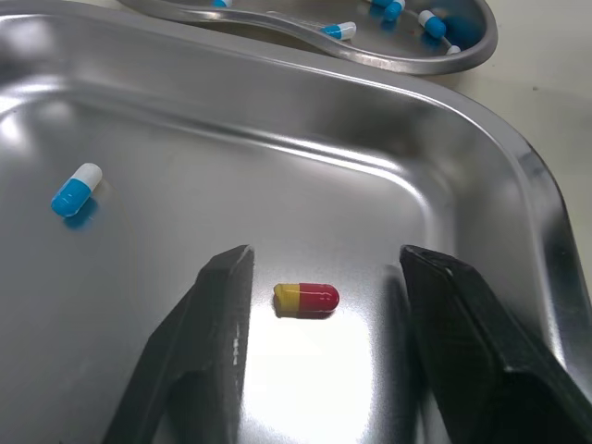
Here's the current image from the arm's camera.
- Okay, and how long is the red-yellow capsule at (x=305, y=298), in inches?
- 0.7 inches
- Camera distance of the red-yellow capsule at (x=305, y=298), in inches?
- 3.8 inches
